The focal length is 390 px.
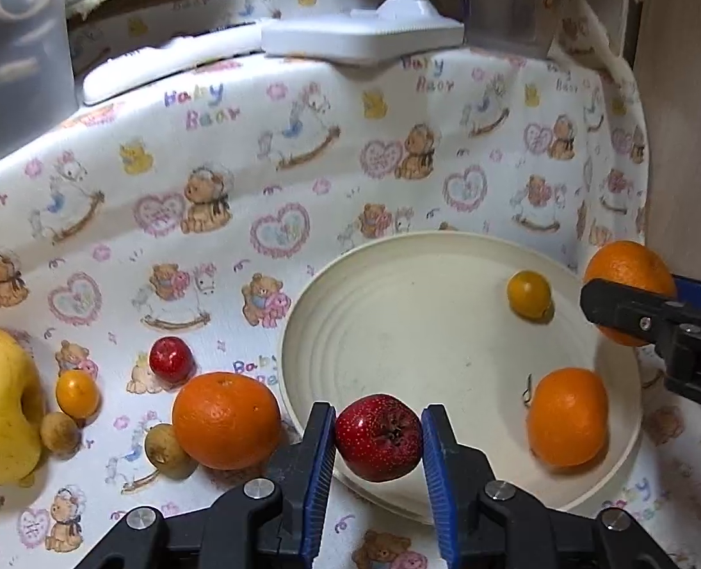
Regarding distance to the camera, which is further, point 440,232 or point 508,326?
point 440,232

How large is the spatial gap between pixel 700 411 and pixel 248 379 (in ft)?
0.93

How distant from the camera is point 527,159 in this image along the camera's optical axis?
0.27 metres

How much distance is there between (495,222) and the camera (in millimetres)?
276

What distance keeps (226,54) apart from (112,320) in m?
0.18

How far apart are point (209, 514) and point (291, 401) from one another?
0.10 meters

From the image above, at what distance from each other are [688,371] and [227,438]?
0.16m

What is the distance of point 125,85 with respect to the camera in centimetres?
17.7

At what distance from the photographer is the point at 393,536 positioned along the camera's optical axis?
0.464ft

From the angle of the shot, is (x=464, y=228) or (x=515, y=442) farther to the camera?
(x=464, y=228)

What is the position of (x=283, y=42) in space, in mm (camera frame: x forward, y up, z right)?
(194, 140, -40)

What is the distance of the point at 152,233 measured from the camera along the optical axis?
7.65 inches

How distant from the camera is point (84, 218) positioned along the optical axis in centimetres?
17.0

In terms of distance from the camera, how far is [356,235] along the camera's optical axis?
251mm

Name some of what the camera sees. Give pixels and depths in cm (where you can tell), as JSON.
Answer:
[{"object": "clear lidded tub", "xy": [5, 53]}, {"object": "tablecloth", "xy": [312, 207], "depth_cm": 22.9}]

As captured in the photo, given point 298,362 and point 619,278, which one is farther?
point 298,362

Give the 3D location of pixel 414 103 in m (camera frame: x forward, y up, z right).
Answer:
(0.219, 0.110, 0.037)

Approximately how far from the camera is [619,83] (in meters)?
0.25
